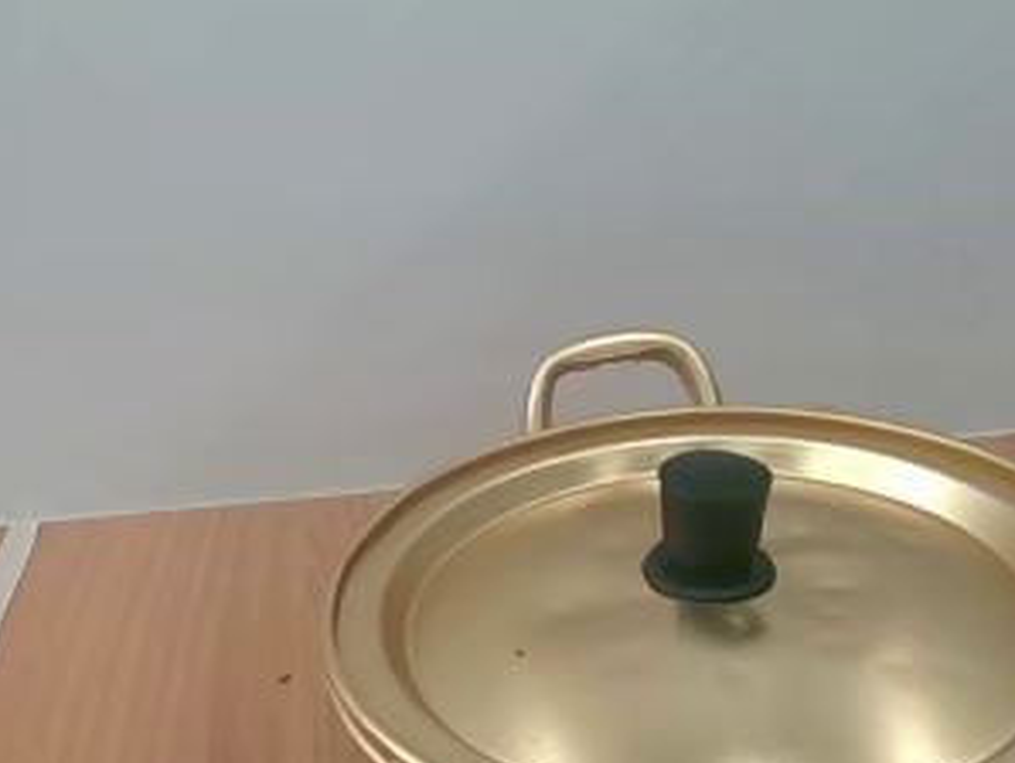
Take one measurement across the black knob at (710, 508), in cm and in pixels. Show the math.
Real size ≈ 3.1 cm
Edge pixels: (710, 451), (710, 601)
Size in pixels = 601 - 451 = 150 px
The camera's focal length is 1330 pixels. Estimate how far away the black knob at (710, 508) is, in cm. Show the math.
Depth = focal length · real size / size in pixels = 1330 · 3.1 / 150 = 27.5 cm
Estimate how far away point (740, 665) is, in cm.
25.3
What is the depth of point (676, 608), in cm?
26.8
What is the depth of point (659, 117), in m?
0.427
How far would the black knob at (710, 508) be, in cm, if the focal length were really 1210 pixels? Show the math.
Depth = focal length · real size / size in pixels = 1210 · 3.1 / 150 = 25.0 cm
